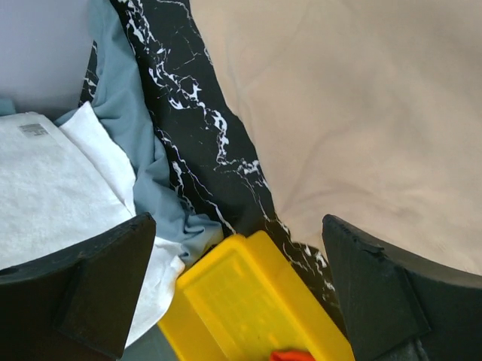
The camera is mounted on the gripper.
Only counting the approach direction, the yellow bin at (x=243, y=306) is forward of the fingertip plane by 5.2 cm.
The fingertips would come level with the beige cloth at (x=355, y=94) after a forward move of 14.2 cm.
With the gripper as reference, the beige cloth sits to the right.
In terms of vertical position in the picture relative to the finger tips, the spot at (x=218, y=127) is further up.
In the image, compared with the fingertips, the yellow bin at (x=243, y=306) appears lower.
